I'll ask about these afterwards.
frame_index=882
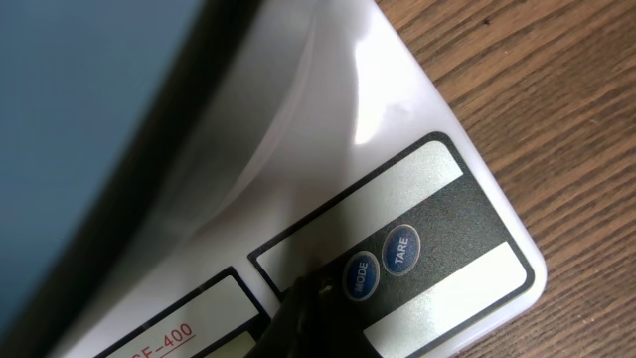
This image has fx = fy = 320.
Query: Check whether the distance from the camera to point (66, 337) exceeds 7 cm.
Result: yep
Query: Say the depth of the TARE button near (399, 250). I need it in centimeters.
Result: about 9.6 cm
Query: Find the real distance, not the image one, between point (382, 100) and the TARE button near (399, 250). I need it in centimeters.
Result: about 4.4 cm
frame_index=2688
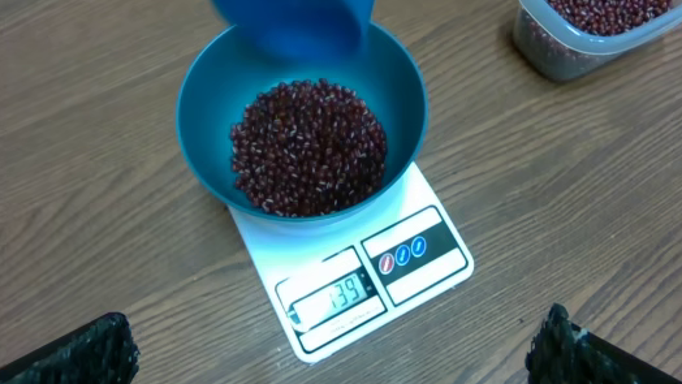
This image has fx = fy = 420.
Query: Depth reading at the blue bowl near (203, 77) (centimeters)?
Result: about 30.4 cm
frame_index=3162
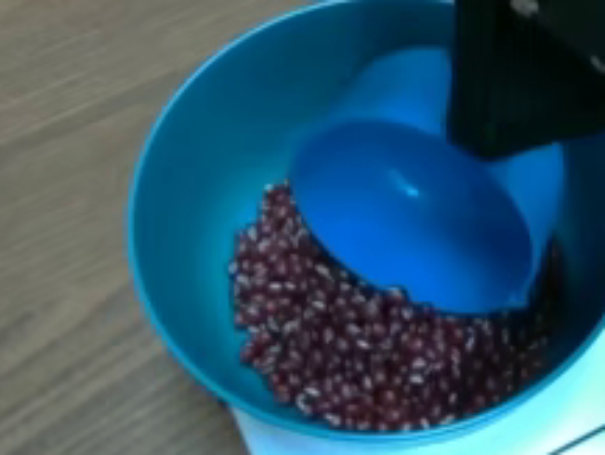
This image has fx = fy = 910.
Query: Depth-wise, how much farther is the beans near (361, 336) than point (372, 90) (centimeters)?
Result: about 4.6 cm
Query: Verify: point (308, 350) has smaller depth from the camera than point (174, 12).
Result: yep
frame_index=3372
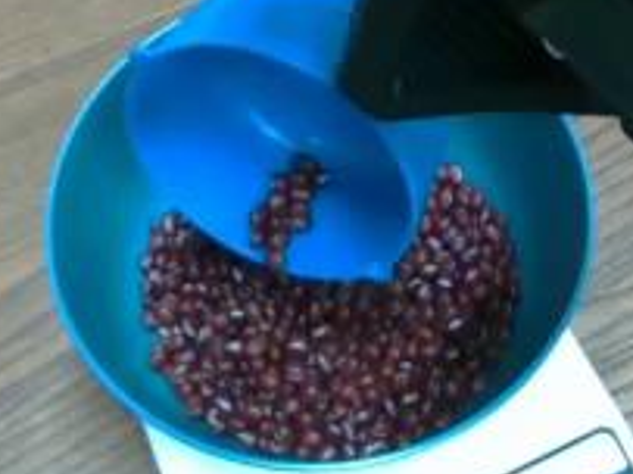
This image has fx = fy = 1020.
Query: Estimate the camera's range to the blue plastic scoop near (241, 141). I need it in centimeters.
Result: about 29.6 cm
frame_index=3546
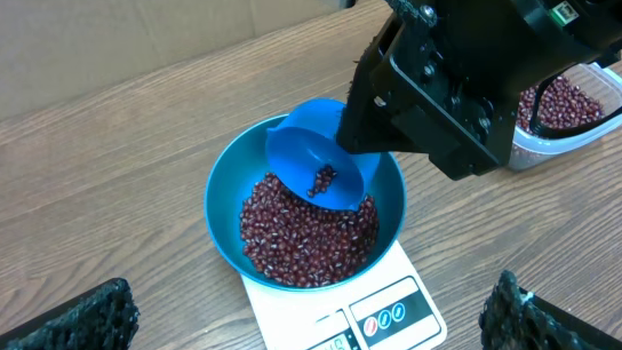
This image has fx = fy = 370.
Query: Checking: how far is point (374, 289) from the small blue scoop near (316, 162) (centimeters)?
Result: about 13.6 cm
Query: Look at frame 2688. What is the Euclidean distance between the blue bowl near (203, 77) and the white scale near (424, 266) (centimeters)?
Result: about 21.7 cm
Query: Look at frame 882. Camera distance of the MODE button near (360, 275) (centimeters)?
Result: about 9.6 cm
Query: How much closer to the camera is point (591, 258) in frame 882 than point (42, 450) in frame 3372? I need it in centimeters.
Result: 28.0 cm
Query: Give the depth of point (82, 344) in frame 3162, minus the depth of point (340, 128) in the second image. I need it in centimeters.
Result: 7.4 cm
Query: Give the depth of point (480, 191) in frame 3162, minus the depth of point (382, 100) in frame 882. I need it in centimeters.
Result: 18.7 cm
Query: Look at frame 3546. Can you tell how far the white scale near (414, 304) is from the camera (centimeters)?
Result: about 34.1 cm
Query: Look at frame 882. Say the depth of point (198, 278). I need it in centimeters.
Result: about 9.9 cm
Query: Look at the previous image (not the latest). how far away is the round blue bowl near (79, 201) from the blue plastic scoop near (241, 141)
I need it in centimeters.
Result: about 6.6 cm
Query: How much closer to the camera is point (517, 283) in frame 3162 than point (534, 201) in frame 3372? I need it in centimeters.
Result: 5.3 cm
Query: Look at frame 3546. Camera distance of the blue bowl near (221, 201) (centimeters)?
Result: about 33.5 cm
